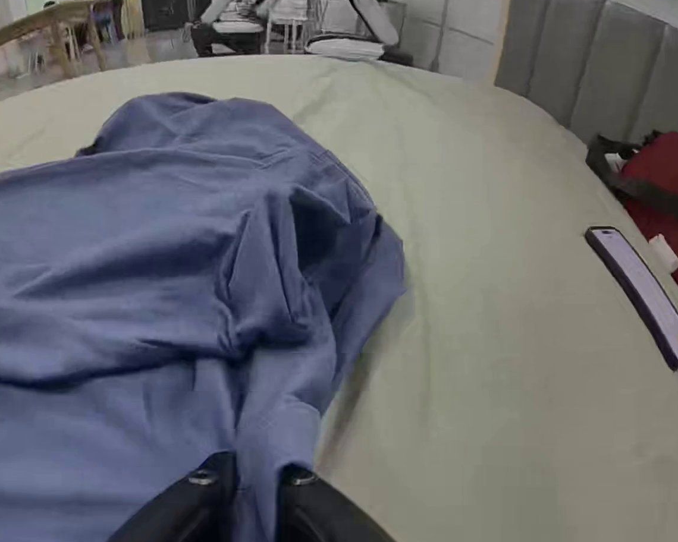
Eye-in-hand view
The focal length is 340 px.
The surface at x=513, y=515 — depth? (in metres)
0.110 metres
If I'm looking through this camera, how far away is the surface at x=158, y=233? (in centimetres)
13.8 centimetres
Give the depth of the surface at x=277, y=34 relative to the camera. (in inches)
128.8 inches
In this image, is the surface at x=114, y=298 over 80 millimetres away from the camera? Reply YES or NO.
YES
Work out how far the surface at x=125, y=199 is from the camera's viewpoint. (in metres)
0.163 metres
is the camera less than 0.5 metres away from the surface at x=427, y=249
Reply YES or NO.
YES
